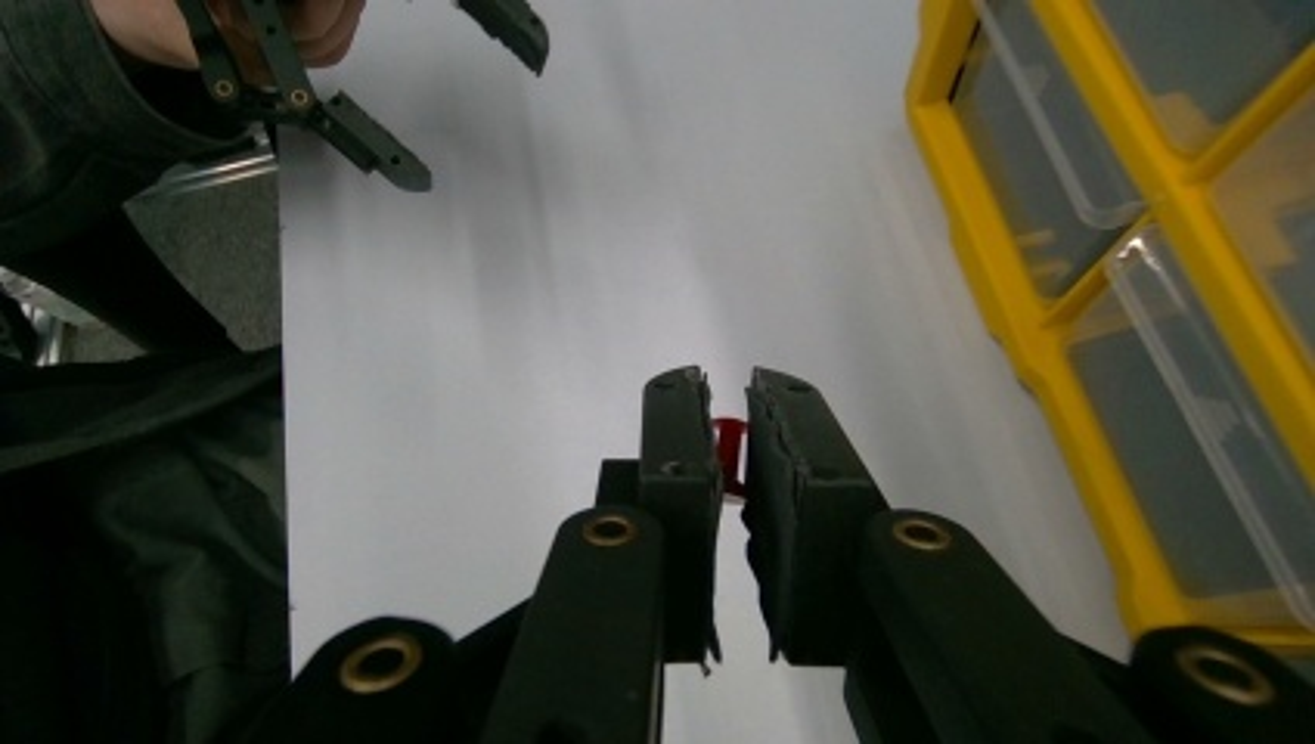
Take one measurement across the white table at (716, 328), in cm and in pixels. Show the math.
Actual size ≈ 33.5 cm
Edge pixels: (286, 333), (981, 325)
Apparent size = √((981 - 286)² + (333 - 325)²) = 695 px
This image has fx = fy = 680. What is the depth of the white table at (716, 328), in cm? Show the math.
Depth = focal length × actual size / apparent size = 680 × 33.5 / 695 = 32.8 cm
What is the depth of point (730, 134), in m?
0.358
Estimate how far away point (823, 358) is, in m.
0.307
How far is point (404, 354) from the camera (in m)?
0.331
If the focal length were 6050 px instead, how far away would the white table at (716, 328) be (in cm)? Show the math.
Depth = focal length × actual size / apparent size = 6050 × 33.5 / 695 = 291.6 cm
